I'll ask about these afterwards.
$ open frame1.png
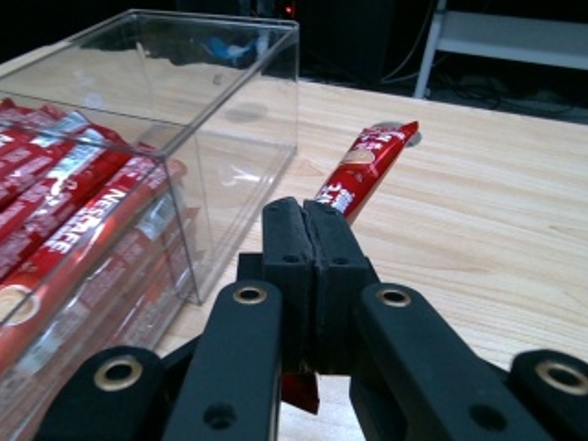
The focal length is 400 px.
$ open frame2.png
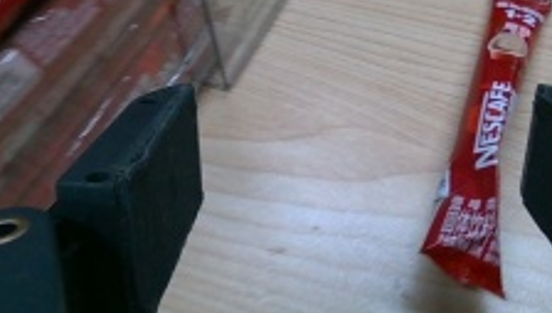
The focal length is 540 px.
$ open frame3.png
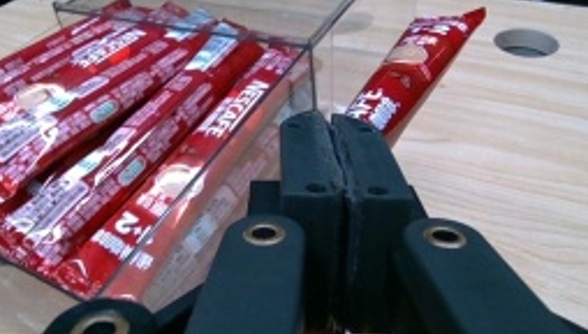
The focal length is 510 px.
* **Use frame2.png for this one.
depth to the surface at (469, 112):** 7 in
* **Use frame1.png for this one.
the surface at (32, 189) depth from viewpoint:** 7 in
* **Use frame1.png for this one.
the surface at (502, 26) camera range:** 64 in
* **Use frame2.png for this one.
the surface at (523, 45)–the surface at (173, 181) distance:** 7 in
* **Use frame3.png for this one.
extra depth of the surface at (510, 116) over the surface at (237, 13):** 4 in
